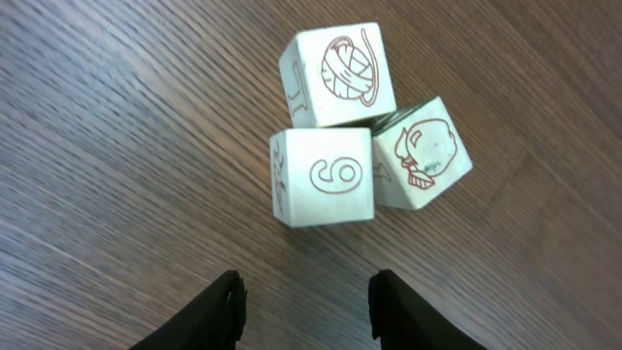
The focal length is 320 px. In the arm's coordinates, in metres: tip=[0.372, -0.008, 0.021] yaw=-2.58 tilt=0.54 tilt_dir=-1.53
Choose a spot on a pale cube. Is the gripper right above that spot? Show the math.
Pale cube: at (335, 76)
Where the gripper would land: (286, 261)
Gap right in the image ≈ 0.009 m
Gap up in the image ≈ 0.065 m
Image right, in the arm's axes = (cos(yaw), sin(yaw)) = (cos(-2.58), sin(-2.58)) = (-0.846, -0.533)
Image up, in the arm's axes = (-sin(yaw), cos(yaw)) = (0.533, -0.846)
Move = gap right × image right + gap up × image up = 0.009 × (-0.846, -0.533) + 0.065 × (0.533, -0.846) = (0.027, -0.060) m
Goal = tip + move = (0.372, -0.008) + (0.027, -0.060) = (0.399, -0.068) m
Distance to move = √(0.027² + (-0.060)²) = 0.066 m
Lined up (within 0.02 m)? 0.066 ≥ 0.02, so no
